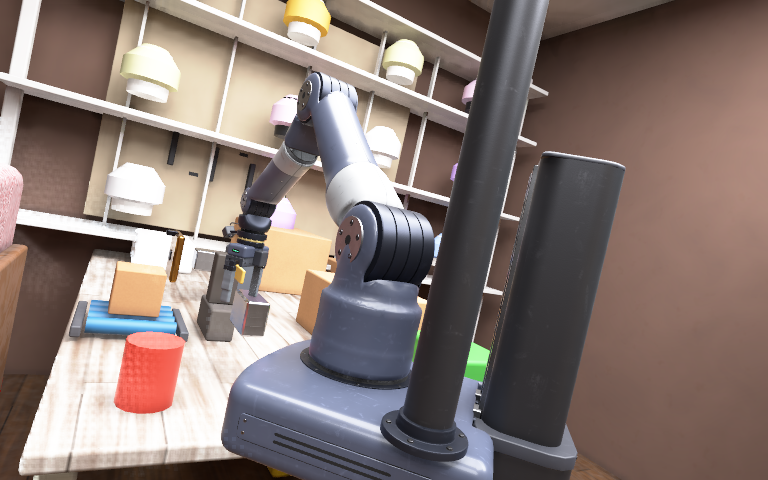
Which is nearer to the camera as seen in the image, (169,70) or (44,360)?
(169,70)

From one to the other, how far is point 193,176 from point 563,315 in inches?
97.87

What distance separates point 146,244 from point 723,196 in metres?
3.042

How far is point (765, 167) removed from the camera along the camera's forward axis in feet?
7.713

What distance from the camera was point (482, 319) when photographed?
3873 millimetres

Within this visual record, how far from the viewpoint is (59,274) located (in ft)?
7.888

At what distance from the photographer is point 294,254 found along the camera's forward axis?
2.333m

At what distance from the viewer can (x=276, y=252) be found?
7.494 ft

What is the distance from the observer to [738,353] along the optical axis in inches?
91.13

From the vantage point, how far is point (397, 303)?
57.8cm

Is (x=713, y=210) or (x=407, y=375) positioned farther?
(x=713, y=210)

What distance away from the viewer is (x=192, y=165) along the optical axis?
257.1cm

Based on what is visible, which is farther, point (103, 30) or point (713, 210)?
point (713, 210)

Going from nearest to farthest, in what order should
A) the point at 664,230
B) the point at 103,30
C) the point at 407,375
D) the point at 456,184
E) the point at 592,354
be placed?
the point at 456,184, the point at 407,375, the point at 103,30, the point at 664,230, the point at 592,354

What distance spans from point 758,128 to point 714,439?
1.655m

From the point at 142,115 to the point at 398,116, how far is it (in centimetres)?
164.5

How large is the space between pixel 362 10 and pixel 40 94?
177.4cm

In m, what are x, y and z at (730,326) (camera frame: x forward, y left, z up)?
(2.363, -1.815, -0.453)

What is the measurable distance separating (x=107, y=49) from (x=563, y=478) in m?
2.802

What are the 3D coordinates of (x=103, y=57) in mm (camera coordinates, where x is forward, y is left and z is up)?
(2369, 1473, 959)

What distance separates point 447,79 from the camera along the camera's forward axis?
3462mm

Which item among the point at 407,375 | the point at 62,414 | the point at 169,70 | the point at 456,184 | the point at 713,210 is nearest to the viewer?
the point at 456,184

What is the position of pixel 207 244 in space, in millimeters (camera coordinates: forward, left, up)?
(2498, 977, -25)
